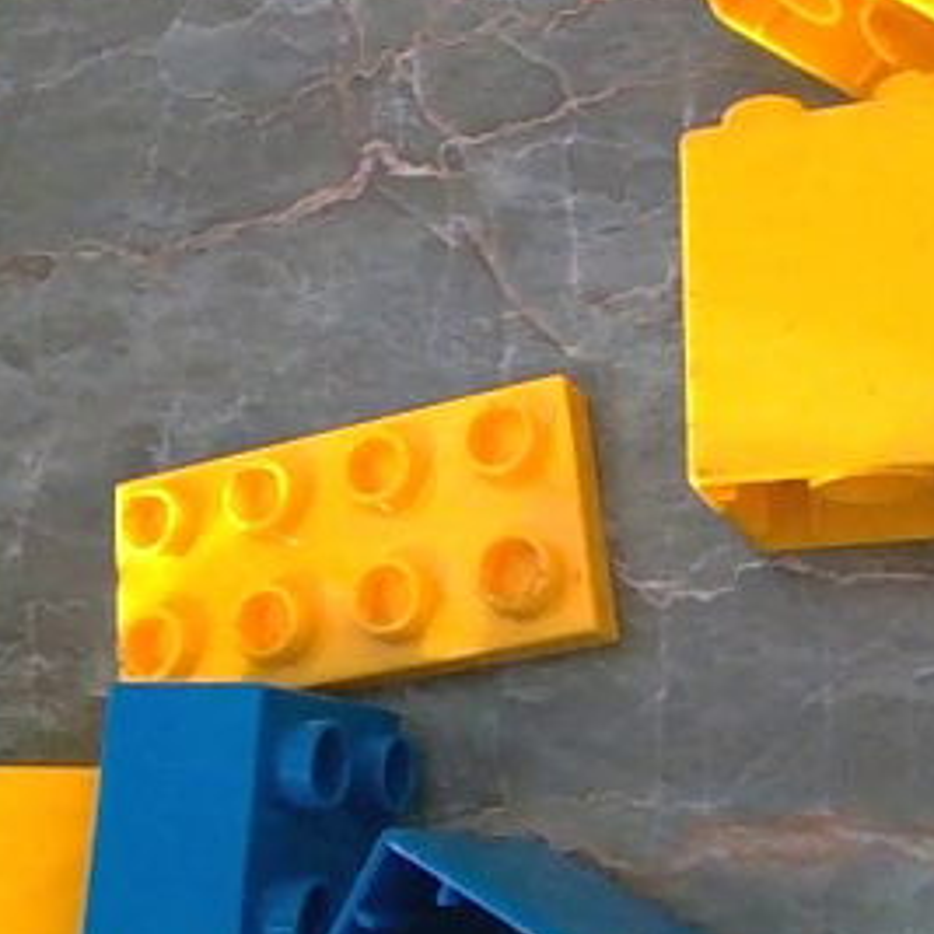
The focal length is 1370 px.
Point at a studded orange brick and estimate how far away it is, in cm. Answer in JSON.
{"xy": [425, 540], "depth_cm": 16.3}
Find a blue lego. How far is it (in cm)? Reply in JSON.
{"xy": [246, 795], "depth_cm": 13.8}
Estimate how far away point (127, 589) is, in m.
0.175
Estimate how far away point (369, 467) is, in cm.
16.8
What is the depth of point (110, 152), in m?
0.209
